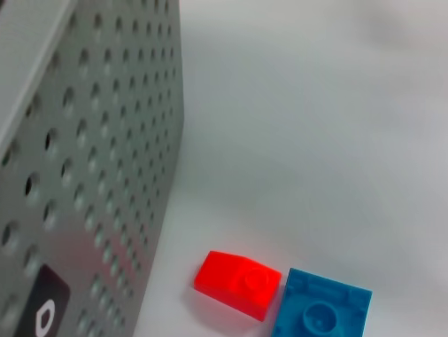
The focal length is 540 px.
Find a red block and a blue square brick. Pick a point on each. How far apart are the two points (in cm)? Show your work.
Red block: at (241, 283), depth ~ 20.9 cm
Blue square brick: at (321, 315), depth ~ 20.7 cm
Difference across the image ~ 3.3 cm
Depth difference = 20.9 - 20.7 = 0.2 cm
Straight-line distance = sqrt(difference across the image**2 + depth difference**2) = sqrt(3.3**2 + 0.2**2) = 3.3 cm
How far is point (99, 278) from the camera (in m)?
0.149
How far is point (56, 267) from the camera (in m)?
0.118
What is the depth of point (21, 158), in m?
0.093
